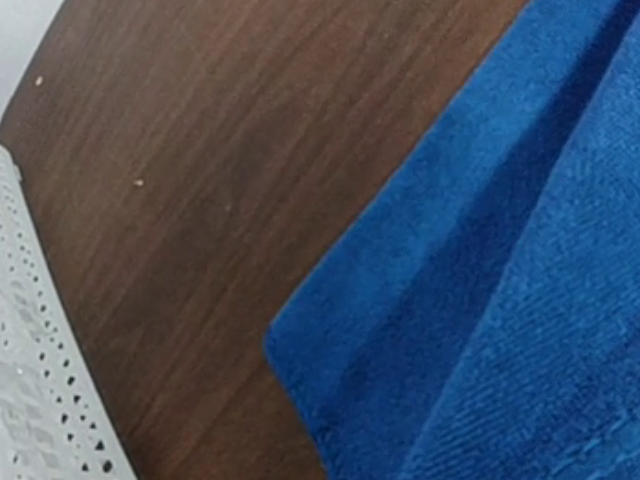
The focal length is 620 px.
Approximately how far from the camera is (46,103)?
34.2 cm

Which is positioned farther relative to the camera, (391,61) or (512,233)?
(391,61)

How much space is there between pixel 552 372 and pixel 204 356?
0.422 feet

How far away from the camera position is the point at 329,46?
0.670ft

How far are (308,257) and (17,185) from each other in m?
0.220

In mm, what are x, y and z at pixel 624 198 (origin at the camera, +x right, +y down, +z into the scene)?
(69, -11, 128)

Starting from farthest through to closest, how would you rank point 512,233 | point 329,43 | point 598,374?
point 329,43 > point 512,233 > point 598,374

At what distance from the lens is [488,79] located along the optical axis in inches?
6.36

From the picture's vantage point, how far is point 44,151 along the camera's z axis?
33.1 cm

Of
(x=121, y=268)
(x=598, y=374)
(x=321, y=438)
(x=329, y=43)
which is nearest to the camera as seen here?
(x=598, y=374)

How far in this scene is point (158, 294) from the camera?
24.0 cm

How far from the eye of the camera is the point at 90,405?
23.3 cm

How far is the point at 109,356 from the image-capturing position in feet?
0.839

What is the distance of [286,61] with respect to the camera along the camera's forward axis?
216mm

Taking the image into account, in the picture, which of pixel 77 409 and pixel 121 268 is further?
pixel 121 268

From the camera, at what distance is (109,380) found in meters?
0.253

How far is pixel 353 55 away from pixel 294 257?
69 mm

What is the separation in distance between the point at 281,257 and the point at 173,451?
0.088 meters

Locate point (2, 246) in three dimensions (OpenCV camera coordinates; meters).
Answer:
(-0.150, 0.000, 0.266)

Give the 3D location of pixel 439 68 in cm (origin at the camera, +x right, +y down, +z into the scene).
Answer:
(3.5, -5.1, 17.6)

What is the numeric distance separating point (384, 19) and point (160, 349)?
147 mm

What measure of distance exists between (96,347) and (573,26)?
22.9 cm
